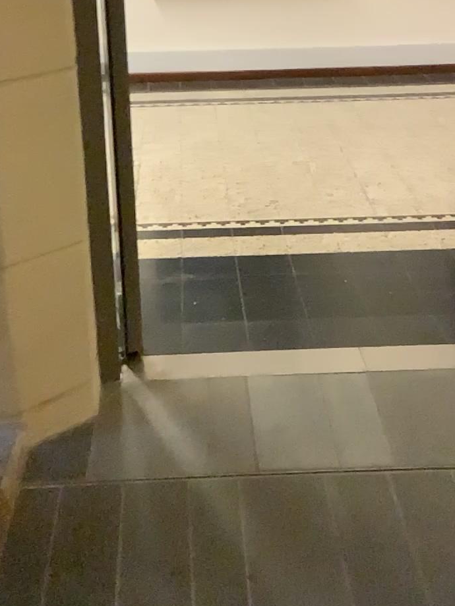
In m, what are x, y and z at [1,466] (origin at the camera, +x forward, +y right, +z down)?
(2.57, -0.54, 0.39)

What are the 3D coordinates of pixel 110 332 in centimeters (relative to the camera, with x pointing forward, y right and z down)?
(300, -33, 8)

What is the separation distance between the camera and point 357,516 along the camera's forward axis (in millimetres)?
2416

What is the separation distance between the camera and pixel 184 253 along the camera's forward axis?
3.89 m

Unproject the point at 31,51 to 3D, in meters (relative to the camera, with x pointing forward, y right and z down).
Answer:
(2.37, -0.45, -0.57)

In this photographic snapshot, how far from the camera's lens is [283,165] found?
4736 mm

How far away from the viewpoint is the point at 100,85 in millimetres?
2741

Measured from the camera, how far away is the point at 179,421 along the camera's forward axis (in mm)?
2795

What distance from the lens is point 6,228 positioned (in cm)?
250

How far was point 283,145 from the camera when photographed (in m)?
4.90

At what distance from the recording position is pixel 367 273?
3.74 m

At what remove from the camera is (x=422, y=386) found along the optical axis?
9.69 ft
